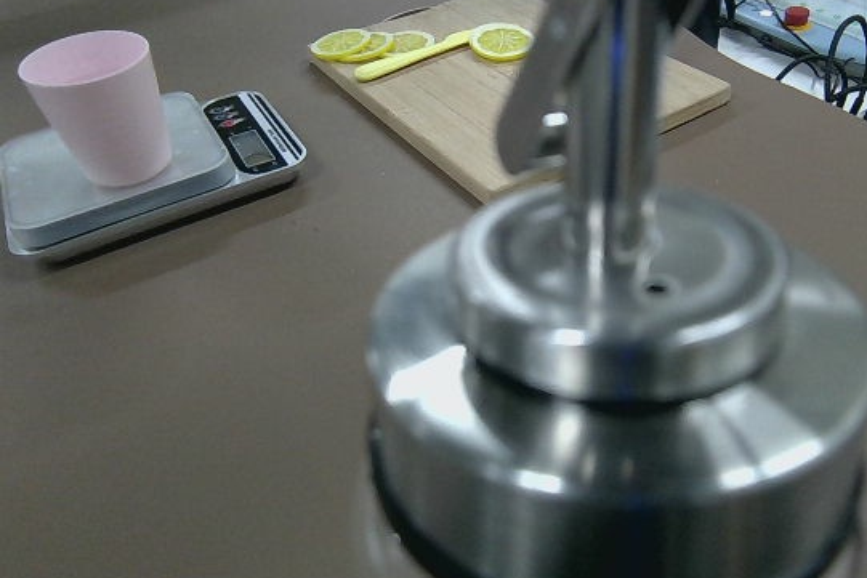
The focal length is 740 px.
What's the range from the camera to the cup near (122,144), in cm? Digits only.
47.4
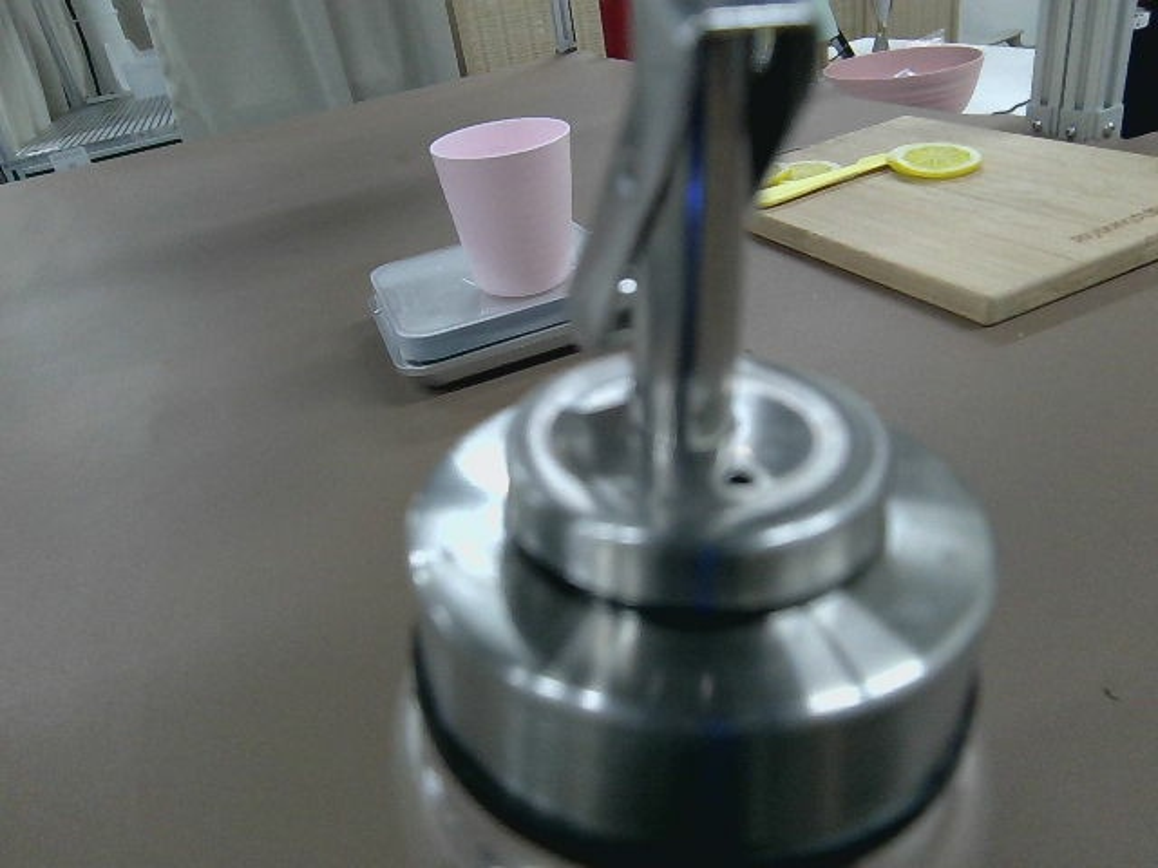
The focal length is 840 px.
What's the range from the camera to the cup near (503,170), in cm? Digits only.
42.3
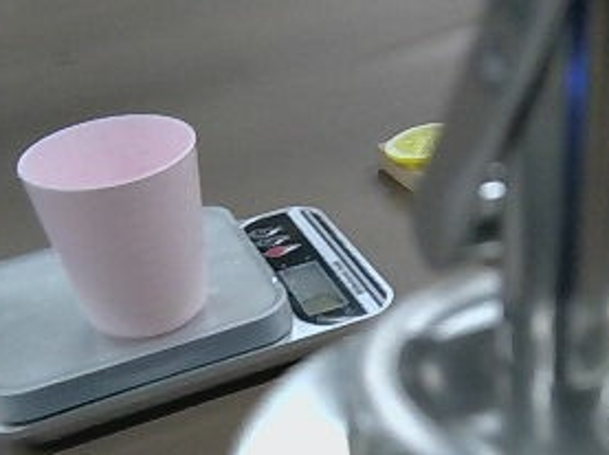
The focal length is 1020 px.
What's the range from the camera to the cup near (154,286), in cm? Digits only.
45.3
